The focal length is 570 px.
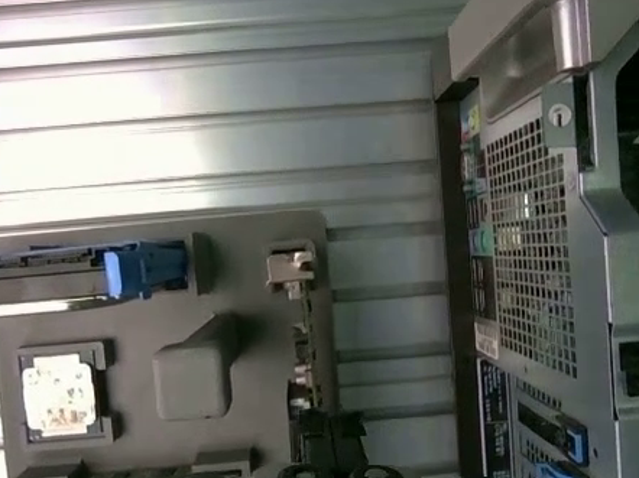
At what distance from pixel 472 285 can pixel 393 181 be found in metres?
0.082

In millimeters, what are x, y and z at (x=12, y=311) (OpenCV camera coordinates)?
(-118, 28, 212)

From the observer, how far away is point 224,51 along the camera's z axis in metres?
0.368

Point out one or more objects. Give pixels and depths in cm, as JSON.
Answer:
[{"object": "case wall", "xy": [545, 200], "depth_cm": 25.0}, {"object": "gpu", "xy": [299, 351], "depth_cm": 29.4}]

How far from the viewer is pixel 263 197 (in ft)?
1.212

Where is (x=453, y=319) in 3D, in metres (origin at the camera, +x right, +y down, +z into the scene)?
(0.084, 0.051, 0.359)

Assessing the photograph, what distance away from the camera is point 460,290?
14.09 inches

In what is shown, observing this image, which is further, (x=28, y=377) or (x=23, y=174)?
(x=23, y=174)

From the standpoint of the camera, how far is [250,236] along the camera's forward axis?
14.33 inches

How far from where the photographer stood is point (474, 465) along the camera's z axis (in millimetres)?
356

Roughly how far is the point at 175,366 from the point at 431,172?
22.0 cm

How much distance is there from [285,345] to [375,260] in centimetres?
8.0

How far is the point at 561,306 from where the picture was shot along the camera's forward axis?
24.2 cm

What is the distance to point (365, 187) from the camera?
1.221ft

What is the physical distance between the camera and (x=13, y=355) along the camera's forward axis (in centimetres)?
34.1

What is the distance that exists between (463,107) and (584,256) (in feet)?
0.518

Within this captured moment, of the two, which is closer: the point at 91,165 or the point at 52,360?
the point at 52,360
